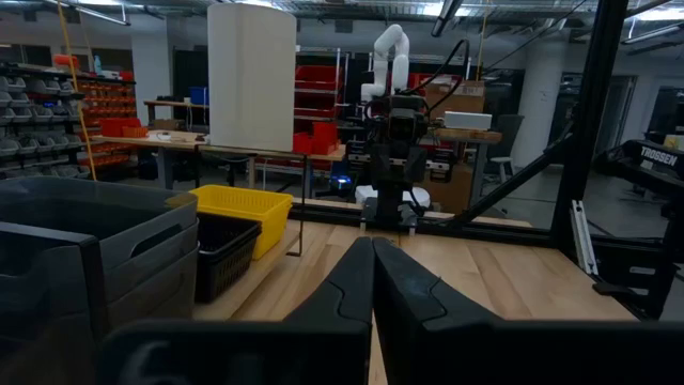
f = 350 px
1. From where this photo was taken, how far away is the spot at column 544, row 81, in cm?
425.5 cm.
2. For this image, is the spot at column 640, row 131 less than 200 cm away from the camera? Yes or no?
No.
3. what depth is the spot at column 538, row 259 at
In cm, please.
67.8 cm.
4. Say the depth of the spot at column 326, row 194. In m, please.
3.309 m.
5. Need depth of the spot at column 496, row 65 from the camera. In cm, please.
435.8 cm.
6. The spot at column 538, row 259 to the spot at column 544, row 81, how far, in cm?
442.3 cm.
